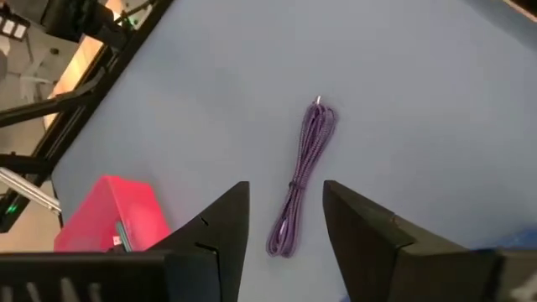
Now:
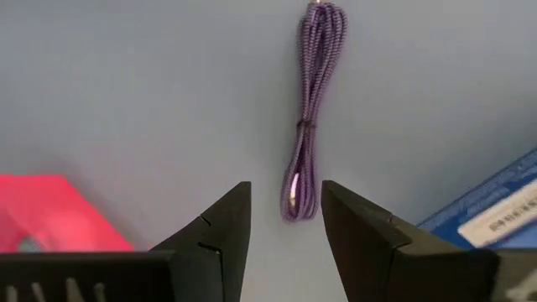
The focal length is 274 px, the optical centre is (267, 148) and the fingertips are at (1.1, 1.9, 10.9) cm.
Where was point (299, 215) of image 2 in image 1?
[279, 249]
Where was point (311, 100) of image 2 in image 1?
[302, 166]
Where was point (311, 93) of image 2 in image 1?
[303, 162]
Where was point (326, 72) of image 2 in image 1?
[316, 149]
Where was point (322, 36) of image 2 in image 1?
[316, 126]
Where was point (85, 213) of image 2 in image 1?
[155, 214]
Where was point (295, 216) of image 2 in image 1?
[276, 250]
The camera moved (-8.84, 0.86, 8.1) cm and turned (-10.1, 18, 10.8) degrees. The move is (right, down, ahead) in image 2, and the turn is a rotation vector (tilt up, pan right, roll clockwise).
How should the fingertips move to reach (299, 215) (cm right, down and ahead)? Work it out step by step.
In image 1: (279, 249)
Lens distortion: small
Without the rotation = (279, 249) rotated by (10.1, -18, -10.8) degrees = (207, 203)
Disparity in x = 207 - 299 = -92 px
Pixels from centre = 207 - 267 = -60 px
Depth = (focal length * move right - pixels from centre * move ahead) / disparity = (274 * (-8.84) - (-60) * 8.1) / (-92) = (-2422.16 - (-486)) / (-92) = -1936.16 / (-92) = 21.0 cm
Right of the camera = (x - centre x) * depth / focal length = (299 - 267) * 21.0 / 274 = 2.5 cm
Down from the camera = (y - centre y) * depth / focal length = (215 - 148) * 21.0 / 274 = 5.1 cm
From the fingertips = (right, down, depth) - fingertips = (2.5, 5.1, 21.0) - (1.1, 1.9, 10.9) = (1.4, 3.2, 10.1) cm
Between the fingers? no
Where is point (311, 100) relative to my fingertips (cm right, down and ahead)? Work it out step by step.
In image 1: (302, 166)
Lens distortion: small
Without the rotation = (302, 166) rotated by (10.1, -18, -10.8) degrees = (214, 119)
Disparity in x = 214 - 311 = -97 px
Pixels from centre = 214 - 267 = -53 px
Depth = (focal length * move right - pixels from centre * move ahead) / disparity = (274 * (-8.84) - (-53) * 8.1) / (-97) = (-2422.16 - (-429.3)) / (-97) = -1992.86 / (-97) = 20.5 cm
Right of the camera = (x - centre x) * depth / focal length = (311 - 267) * 20.5 / 274 = 3.3 cm
Down from the camera = (y - centre y) * depth / focal length = (100 - 148) * 20.5 / 274 = -3.6 cm
From the fingertips = (right, down, depth) - fingertips = (3.3, -3.6, 20.5) - (1.1, 1.9, 10.9) = (2.2, -5.5, 9.6) cm
Between the fingers? no
